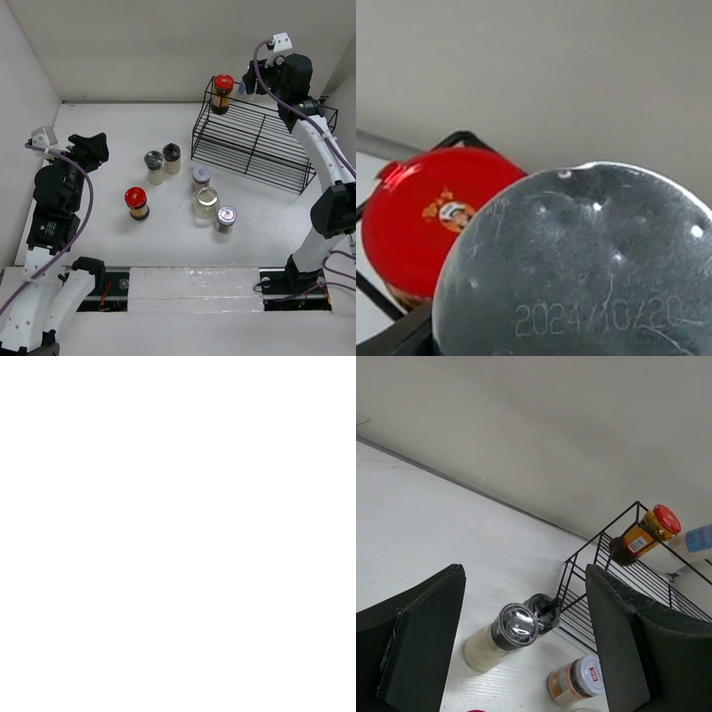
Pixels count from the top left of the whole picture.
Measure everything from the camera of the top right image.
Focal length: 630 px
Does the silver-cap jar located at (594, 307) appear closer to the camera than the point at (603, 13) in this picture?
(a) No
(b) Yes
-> (b) Yes
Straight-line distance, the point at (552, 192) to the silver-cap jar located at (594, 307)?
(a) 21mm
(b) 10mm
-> (a) 21mm
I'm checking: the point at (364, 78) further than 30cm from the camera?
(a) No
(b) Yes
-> (b) Yes
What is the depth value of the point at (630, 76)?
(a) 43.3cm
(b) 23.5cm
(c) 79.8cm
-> (a) 43.3cm
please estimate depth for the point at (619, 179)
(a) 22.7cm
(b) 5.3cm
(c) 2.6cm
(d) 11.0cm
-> (d) 11.0cm
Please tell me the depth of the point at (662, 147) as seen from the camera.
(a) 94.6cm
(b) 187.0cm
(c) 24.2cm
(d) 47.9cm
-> (d) 47.9cm
